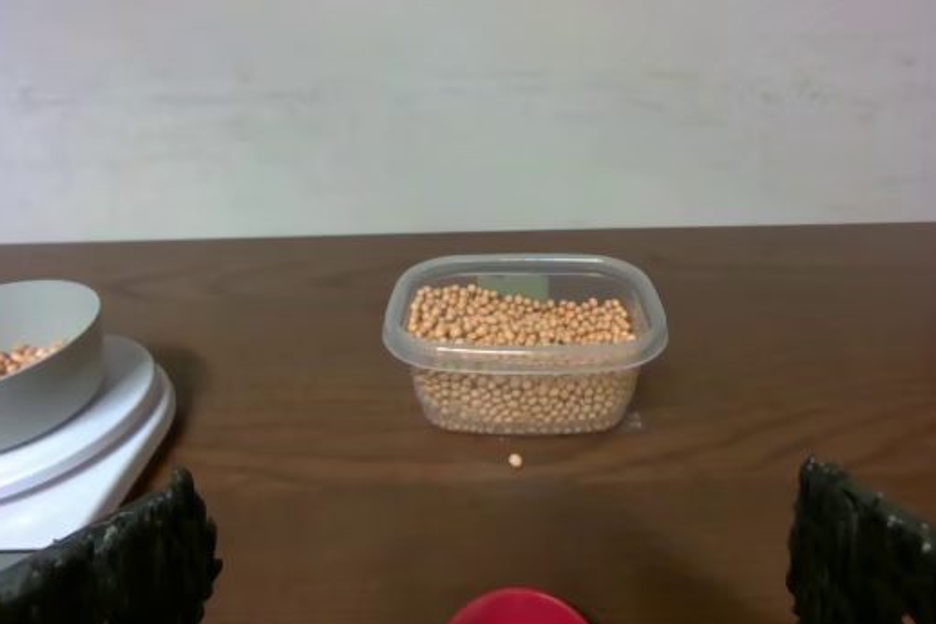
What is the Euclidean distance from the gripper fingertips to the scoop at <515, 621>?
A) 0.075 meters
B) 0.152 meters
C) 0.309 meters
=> B) 0.152 meters
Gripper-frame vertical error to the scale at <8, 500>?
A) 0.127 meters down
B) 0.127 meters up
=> A) 0.127 meters down
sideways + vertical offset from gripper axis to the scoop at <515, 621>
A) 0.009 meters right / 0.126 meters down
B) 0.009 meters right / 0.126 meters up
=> A) 0.009 meters right / 0.126 meters down
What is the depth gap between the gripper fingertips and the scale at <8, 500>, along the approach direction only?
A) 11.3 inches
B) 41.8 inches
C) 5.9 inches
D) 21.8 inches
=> C) 5.9 inches
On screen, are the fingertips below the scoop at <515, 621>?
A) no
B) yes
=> A) no
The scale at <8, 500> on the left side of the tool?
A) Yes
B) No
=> A) Yes
